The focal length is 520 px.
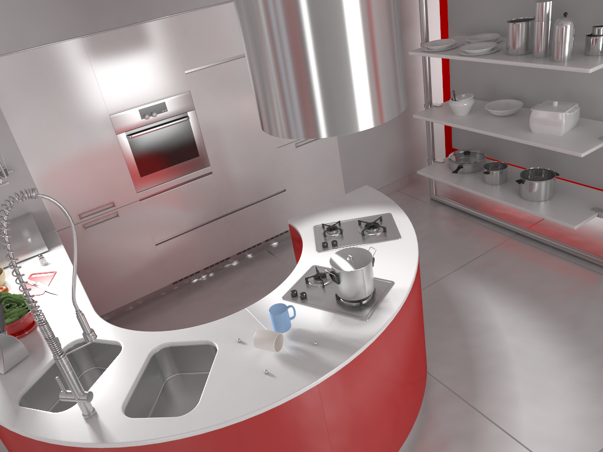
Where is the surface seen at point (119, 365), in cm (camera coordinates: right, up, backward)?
(-78, -60, -224)

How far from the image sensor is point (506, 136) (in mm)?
3591

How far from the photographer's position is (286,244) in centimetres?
466

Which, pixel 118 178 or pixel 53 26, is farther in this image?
pixel 118 178

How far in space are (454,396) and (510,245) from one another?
162 centimetres

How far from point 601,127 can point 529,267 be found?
1.06 metres

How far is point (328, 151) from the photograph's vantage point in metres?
4.64

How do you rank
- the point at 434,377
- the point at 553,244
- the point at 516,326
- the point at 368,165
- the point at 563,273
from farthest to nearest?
1. the point at 368,165
2. the point at 553,244
3. the point at 563,273
4. the point at 516,326
5. the point at 434,377

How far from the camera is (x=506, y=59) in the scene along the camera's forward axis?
3.38m

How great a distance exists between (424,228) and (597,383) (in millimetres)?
1959

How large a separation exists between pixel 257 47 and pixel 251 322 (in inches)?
46.1

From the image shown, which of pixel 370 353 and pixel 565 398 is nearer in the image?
pixel 370 353

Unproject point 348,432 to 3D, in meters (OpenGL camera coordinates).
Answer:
(0.20, -0.87, -2.19)

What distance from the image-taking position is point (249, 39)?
199 centimetres

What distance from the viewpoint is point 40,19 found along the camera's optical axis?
3.16 m

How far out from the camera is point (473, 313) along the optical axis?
3448mm

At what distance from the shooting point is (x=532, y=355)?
10.0 ft

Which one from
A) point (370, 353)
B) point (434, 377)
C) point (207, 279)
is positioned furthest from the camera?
point (207, 279)

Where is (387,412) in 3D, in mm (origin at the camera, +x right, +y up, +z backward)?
(387, -842, -2359)

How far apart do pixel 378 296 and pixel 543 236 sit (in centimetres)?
223

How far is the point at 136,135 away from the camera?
12.0ft

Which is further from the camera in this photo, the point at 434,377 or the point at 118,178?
the point at 118,178

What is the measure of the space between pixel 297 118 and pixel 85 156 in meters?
2.13
